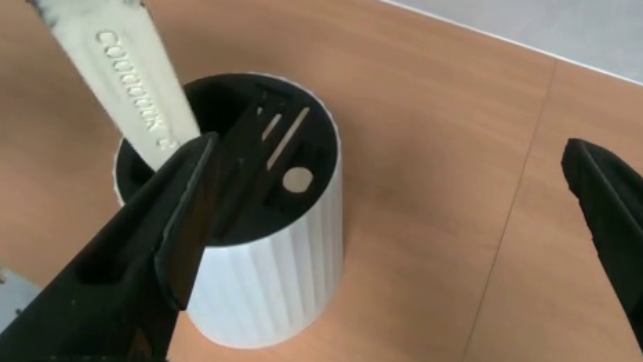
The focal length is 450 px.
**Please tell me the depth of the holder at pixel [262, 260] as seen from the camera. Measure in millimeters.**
299

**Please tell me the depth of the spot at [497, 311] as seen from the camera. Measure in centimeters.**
44.3

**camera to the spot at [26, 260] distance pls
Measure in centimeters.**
49.2

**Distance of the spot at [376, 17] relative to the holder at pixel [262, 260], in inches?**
20.6

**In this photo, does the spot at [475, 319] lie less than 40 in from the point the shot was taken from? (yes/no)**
yes

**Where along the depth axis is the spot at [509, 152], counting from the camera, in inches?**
22.4

